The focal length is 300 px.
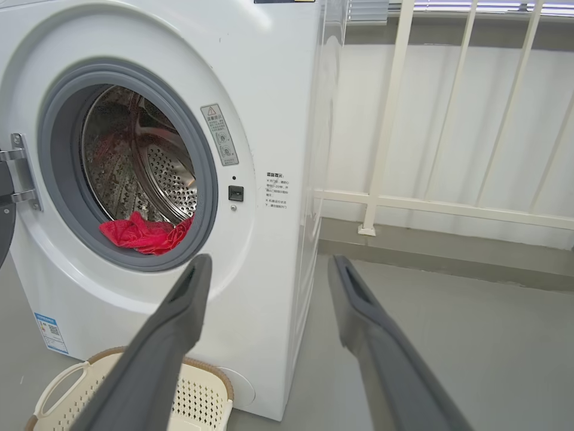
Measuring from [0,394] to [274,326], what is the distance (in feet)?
2.153

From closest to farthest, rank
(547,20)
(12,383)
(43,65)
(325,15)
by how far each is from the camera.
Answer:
(325,15)
(43,65)
(12,383)
(547,20)

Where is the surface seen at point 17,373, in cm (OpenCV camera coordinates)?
(-64.2, 37.5, 59.7)

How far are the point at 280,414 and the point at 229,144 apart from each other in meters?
0.507

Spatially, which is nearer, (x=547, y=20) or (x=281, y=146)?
(x=281, y=146)

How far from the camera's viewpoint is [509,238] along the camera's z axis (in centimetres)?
137.4

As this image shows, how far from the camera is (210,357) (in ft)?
1.711

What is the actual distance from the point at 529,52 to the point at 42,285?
5.204 ft

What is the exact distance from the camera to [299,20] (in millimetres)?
327

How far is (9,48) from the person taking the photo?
0.404 m

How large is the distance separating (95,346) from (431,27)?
1.524 meters

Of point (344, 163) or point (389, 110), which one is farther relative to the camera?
point (344, 163)

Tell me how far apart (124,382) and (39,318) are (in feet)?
2.606

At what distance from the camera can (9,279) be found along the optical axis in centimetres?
93.5

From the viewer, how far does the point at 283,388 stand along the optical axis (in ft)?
1.685

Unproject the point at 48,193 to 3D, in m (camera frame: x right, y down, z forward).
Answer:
(-0.439, -0.042, 0.500)

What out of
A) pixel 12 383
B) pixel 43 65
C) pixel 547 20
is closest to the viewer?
pixel 43 65

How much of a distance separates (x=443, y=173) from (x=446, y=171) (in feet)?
0.042

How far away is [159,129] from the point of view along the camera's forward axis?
80.7cm

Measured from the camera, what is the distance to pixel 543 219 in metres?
1.199

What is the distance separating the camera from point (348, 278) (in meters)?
0.095

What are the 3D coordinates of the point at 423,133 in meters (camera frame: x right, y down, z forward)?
(0.566, -0.341, 1.316)
